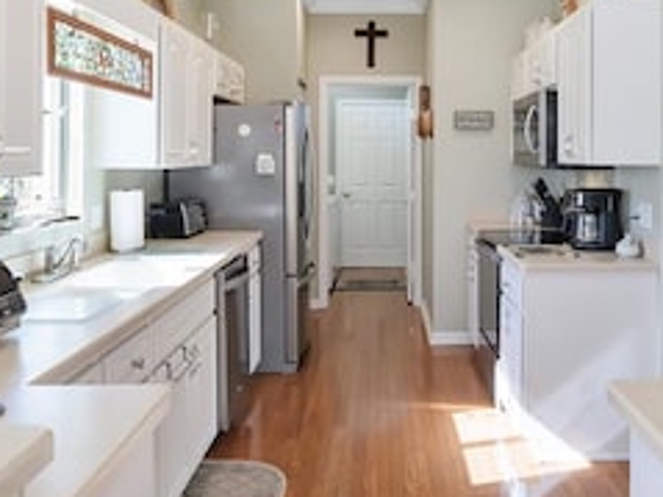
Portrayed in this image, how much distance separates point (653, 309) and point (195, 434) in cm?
208

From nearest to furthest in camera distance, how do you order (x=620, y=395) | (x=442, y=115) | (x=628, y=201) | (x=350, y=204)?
(x=620, y=395) < (x=628, y=201) < (x=442, y=115) < (x=350, y=204)

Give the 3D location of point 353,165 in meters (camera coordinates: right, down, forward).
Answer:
(0.30, -1.00, 7.87)

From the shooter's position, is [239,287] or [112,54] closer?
[112,54]

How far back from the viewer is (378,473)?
3104 millimetres

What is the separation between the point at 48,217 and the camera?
122 inches

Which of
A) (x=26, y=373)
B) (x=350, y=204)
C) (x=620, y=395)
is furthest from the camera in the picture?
(x=350, y=204)

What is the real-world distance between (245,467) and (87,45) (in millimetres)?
1886

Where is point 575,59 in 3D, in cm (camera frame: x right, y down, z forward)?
(119, -92, 313)

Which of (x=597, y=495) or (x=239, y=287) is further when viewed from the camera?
(x=239, y=287)

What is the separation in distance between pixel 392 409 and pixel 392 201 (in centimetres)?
435

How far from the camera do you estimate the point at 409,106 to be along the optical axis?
24.4ft

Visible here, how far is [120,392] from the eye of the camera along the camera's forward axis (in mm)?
1526

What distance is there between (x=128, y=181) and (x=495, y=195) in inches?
99.9

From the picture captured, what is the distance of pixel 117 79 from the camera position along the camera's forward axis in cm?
281

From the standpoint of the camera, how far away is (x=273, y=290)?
4463 mm

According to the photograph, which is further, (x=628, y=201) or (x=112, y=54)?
(x=628, y=201)

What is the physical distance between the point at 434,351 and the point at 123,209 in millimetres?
2367

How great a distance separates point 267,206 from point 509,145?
6.02 feet

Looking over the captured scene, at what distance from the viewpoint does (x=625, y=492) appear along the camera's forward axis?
112 inches

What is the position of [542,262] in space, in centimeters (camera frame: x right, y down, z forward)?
(103, 5, 322)

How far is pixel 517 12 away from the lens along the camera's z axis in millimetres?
4713

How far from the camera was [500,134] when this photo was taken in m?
4.88
